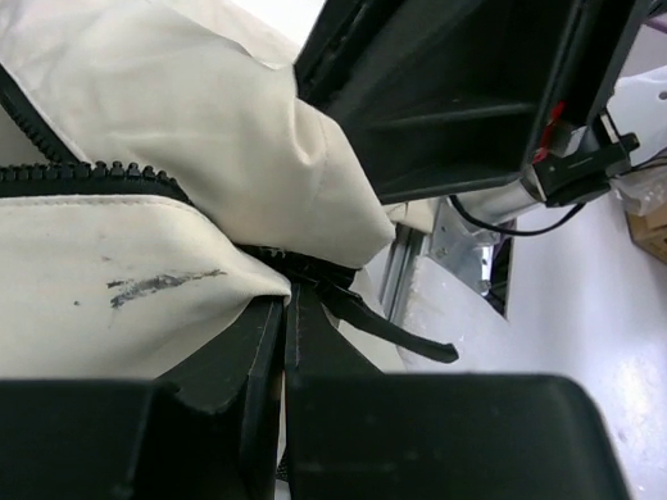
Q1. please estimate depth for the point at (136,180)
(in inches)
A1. It's 4.7 inches away.

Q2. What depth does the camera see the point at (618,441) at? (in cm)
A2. Roughly 55.8 centimetres.

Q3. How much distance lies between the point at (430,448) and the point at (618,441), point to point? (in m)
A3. Approximately 0.637 metres.

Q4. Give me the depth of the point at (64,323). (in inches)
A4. It's about 4.8 inches away.

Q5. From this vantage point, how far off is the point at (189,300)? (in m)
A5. I'd estimate 0.119 metres.

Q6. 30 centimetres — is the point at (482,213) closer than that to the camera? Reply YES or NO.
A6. NO

